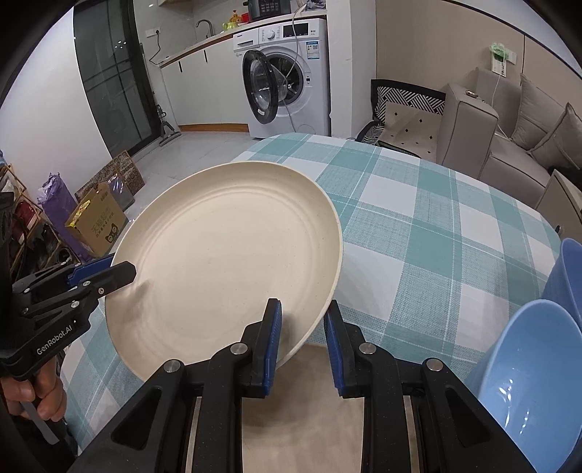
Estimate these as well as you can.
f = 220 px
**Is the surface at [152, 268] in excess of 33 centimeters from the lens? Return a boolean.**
False

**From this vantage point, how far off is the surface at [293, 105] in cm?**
~112.6 centimeters

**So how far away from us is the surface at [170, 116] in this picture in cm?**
~176.8 centimeters

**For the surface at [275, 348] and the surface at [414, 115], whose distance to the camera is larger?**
The surface at [414, 115]

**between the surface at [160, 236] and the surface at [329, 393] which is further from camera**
The surface at [160, 236]

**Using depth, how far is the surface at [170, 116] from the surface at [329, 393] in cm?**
~268.1 centimeters

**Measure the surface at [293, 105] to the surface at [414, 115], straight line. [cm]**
~87.7 centimeters

